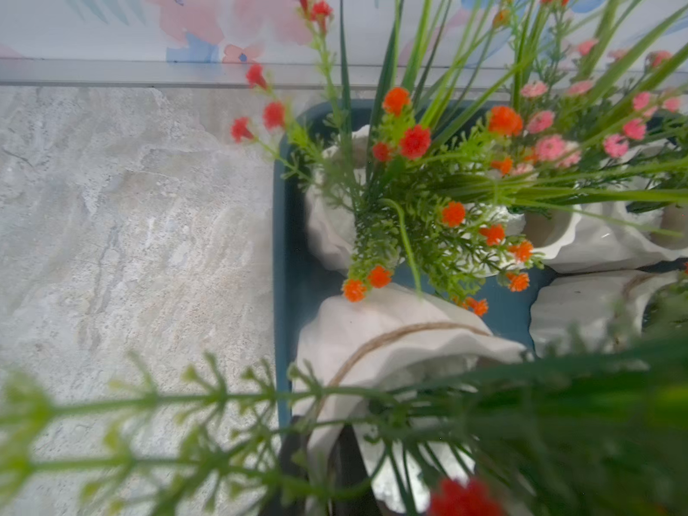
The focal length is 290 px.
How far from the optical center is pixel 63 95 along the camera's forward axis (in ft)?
0.77

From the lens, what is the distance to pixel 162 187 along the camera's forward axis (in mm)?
242

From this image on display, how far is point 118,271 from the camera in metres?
0.23

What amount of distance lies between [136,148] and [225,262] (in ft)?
0.41

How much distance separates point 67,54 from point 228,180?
7.46 inches

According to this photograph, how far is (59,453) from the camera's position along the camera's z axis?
0.20 metres

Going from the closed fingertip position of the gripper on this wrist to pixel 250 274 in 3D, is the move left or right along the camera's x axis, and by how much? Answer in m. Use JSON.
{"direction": "left", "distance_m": 0.074}

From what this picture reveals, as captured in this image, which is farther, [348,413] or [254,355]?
[254,355]

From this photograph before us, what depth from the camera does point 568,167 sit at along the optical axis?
14.0 cm

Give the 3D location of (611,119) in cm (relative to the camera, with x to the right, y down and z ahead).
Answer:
(11.6, -5.7, 13.9)

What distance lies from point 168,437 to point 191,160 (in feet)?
0.72

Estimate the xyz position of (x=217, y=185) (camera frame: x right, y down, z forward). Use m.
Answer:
(-0.115, -0.061, 0.252)

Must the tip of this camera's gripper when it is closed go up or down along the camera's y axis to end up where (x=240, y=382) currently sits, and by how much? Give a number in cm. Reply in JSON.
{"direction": "down", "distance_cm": 4.6}

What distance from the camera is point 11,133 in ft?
0.73

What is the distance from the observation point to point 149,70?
0.26 metres

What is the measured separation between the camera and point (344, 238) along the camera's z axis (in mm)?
182

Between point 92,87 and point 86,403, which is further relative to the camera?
point 92,87

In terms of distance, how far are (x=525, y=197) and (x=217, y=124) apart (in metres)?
0.25

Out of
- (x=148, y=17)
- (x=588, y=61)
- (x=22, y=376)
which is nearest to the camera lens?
(x=588, y=61)

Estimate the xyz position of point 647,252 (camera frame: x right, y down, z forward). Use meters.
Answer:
(0.214, -0.003, 0.226)

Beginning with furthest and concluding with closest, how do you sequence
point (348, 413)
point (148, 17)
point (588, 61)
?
1. point (148, 17)
2. point (588, 61)
3. point (348, 413)

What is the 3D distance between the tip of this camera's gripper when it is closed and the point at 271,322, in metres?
0.16

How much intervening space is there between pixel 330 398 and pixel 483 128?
0.337ft

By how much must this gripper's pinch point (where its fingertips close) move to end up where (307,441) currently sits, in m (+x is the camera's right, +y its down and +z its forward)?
(-0.002, -0.004, -0.015)

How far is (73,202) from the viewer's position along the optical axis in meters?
0.23

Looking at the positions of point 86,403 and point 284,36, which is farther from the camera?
point 284,36

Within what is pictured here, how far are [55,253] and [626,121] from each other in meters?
0.37
